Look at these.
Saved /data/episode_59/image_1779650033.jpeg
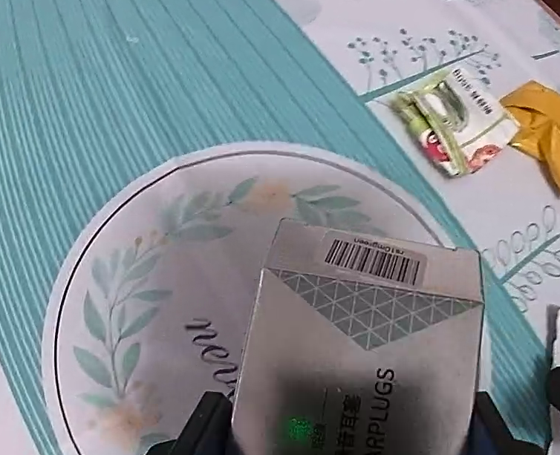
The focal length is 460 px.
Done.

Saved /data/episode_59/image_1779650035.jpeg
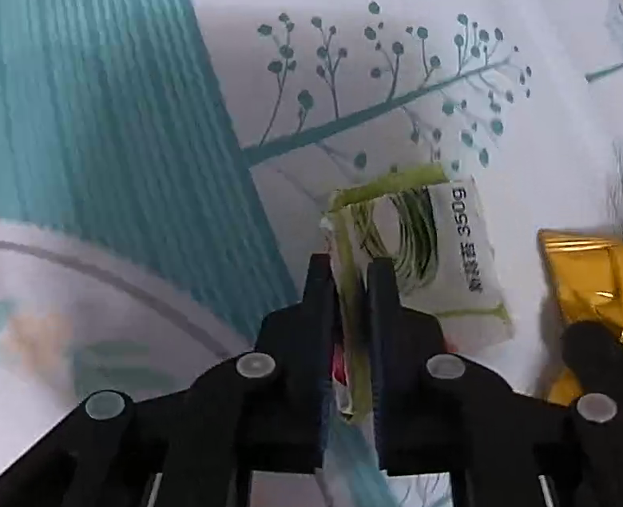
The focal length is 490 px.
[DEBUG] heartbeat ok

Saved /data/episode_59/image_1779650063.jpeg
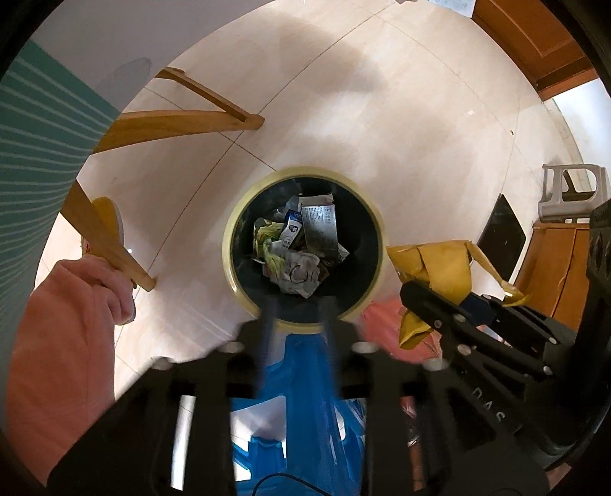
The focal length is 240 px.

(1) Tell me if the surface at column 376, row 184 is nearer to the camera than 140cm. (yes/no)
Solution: yes
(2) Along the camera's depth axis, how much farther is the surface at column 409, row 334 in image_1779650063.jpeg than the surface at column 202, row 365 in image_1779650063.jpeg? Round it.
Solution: 7cm farther.
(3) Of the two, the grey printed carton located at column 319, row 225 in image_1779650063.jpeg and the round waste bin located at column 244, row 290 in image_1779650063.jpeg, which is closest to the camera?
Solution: The round waste bin, it seems.
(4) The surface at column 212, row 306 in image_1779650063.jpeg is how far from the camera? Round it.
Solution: I'd say 59cm.
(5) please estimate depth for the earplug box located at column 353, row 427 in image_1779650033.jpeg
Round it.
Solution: Its depth is about 10cm.
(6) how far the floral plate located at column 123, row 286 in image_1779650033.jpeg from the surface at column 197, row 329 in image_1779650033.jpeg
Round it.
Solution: About 4cm apart.
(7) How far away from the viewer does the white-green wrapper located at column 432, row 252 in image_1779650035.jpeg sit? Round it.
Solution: Somewhere near 15cm.
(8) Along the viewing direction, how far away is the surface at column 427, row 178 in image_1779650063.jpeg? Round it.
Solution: About 63cm from the camera.
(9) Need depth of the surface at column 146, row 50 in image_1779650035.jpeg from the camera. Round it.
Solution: I'd estimate 14cm.
